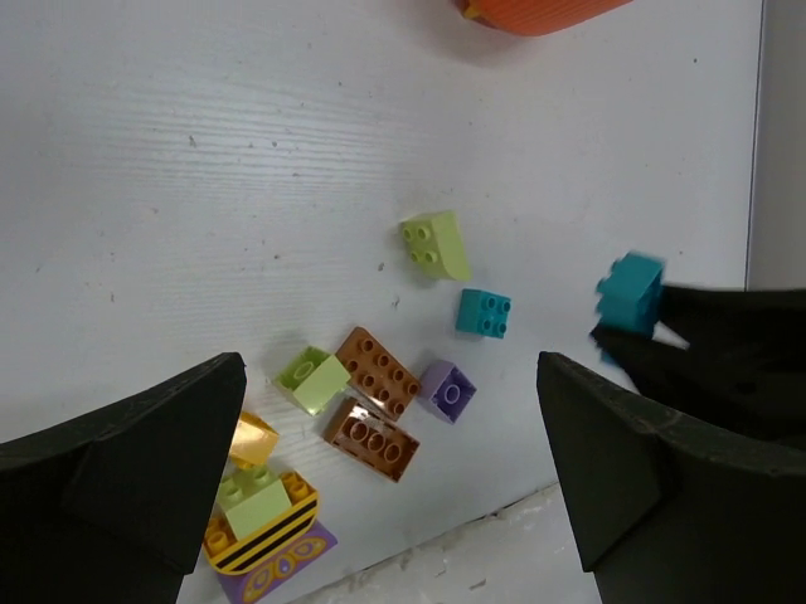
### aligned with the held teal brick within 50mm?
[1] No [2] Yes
1

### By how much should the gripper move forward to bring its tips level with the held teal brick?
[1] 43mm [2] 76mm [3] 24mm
2

